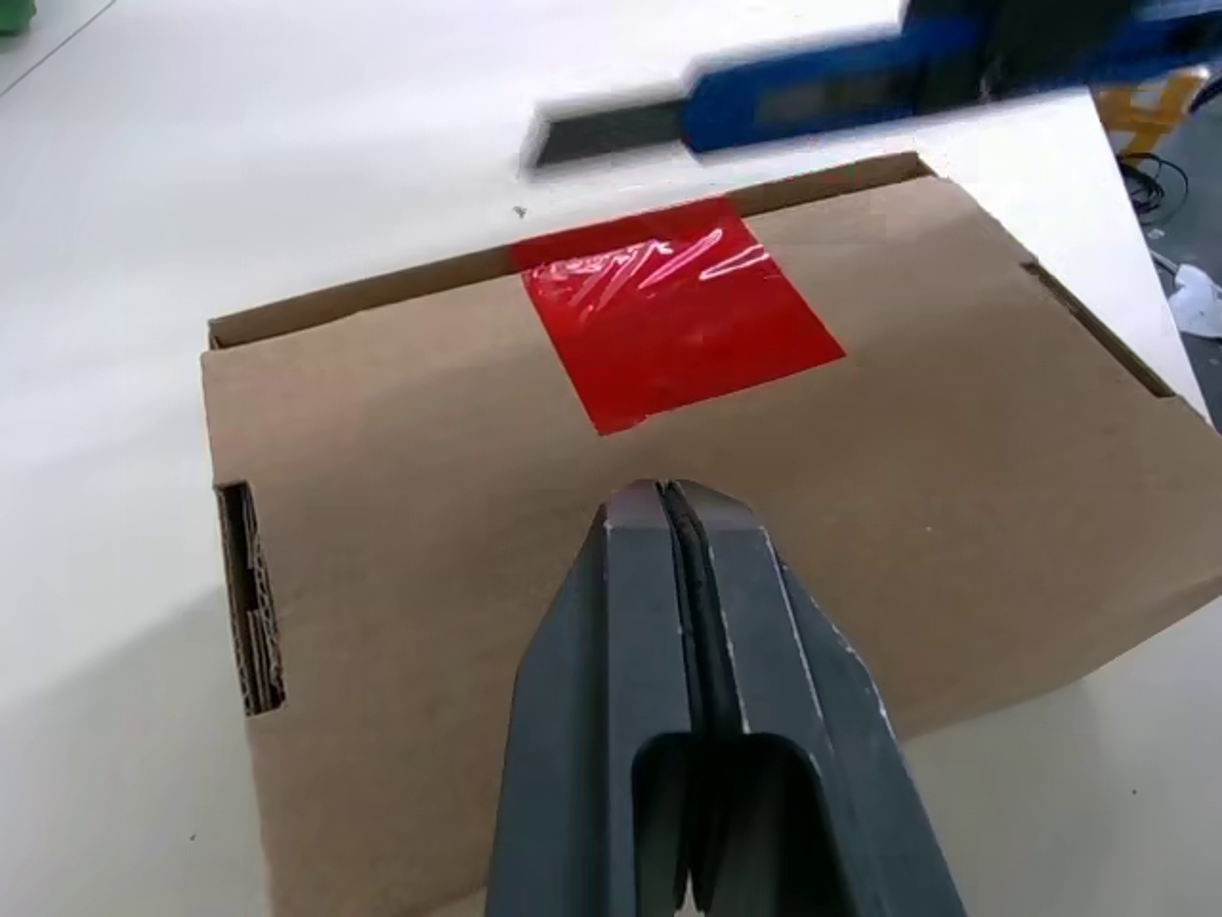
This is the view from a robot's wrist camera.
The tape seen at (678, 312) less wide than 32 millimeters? nope
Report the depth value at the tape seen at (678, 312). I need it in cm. About 13.8 centimeters from the camera.
